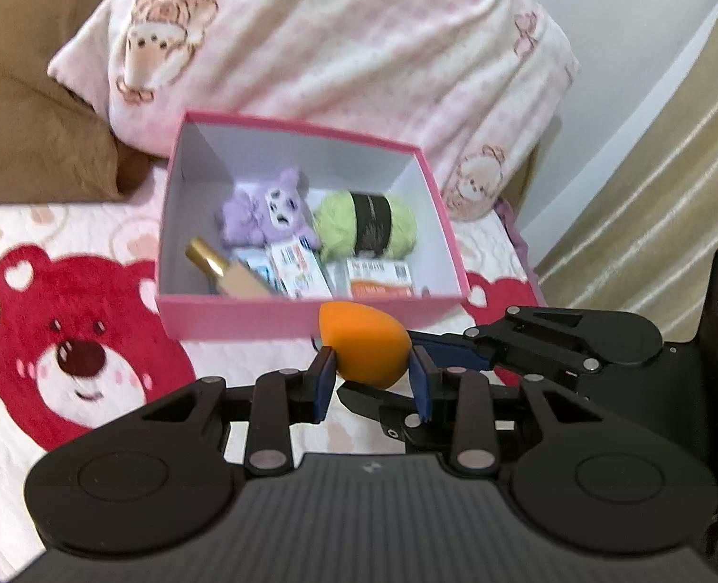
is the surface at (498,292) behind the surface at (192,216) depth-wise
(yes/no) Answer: yes
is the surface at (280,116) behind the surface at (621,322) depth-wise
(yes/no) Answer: yes
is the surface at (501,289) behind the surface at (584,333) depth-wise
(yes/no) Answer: yes
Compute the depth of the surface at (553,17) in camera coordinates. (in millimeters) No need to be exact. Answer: 460
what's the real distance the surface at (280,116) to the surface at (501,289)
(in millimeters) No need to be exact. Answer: 405
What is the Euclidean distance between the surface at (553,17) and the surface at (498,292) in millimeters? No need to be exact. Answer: 572
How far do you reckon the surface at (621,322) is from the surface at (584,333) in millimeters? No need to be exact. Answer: 24
